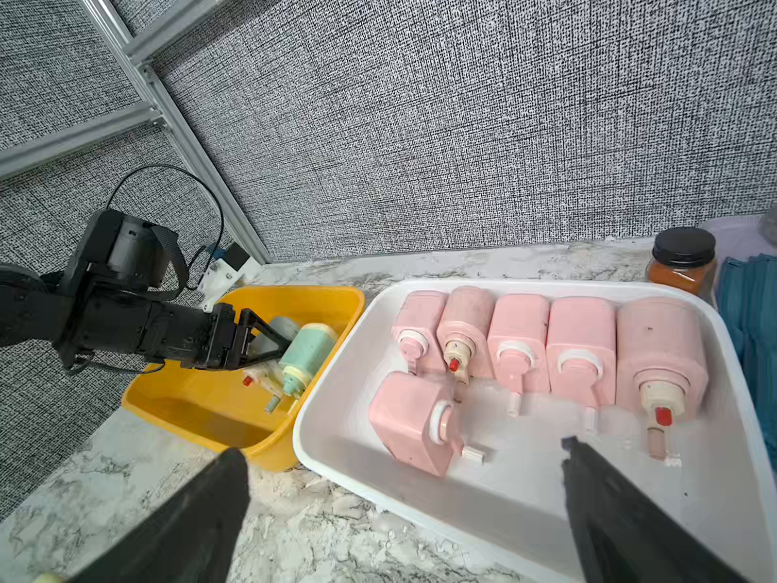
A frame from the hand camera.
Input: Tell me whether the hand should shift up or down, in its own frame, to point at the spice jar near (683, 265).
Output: down
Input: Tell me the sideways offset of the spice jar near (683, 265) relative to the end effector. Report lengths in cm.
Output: right by 24.7 centimeters
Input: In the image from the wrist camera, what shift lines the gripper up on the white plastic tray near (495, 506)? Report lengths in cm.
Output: right by 7.8 centimeters, down by 20.1 centimeters
